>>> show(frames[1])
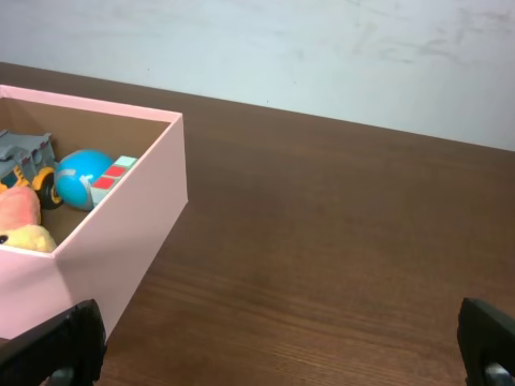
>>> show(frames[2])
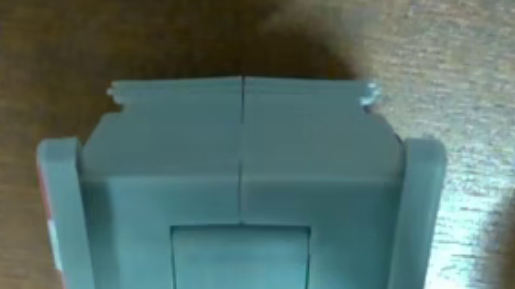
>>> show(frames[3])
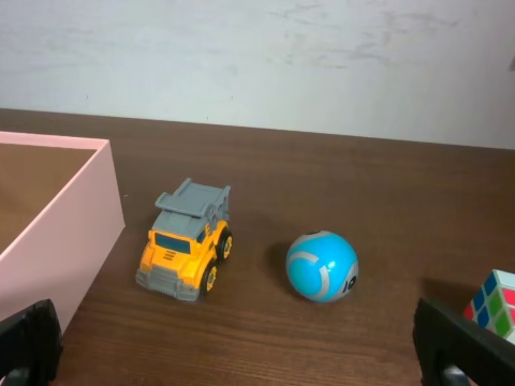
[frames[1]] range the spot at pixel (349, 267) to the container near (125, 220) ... 20.1 cm.
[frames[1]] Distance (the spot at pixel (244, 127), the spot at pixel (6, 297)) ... 38.6 cm.
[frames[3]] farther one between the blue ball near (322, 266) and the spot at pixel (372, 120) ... The spot at pixel (372, 120).
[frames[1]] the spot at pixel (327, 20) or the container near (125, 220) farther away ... The spot at pixel (327, 20).
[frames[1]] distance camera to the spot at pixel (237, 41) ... 56.5 cm.
